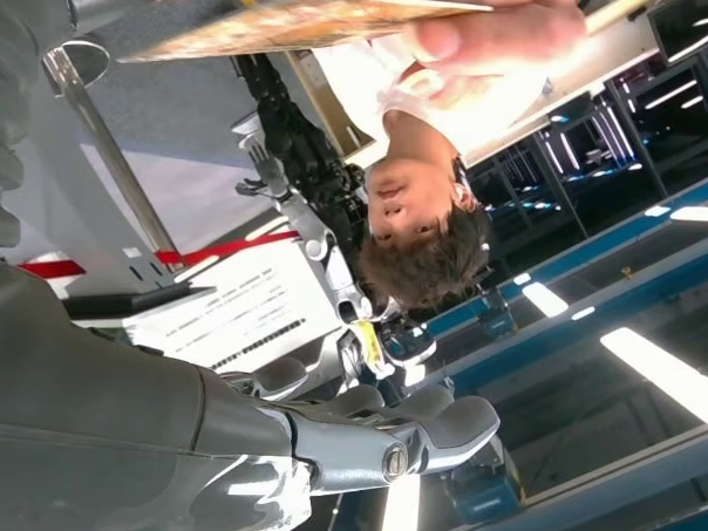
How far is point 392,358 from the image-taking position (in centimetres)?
203.9

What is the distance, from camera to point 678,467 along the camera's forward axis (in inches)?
74.03

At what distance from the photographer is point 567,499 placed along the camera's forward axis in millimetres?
1915

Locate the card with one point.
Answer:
(299, 16)

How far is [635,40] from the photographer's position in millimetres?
2443

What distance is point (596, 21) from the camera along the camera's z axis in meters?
2.267

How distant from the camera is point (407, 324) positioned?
202.8 centimetres

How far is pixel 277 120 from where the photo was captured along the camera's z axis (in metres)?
1.979

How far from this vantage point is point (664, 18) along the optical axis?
7.767 feet
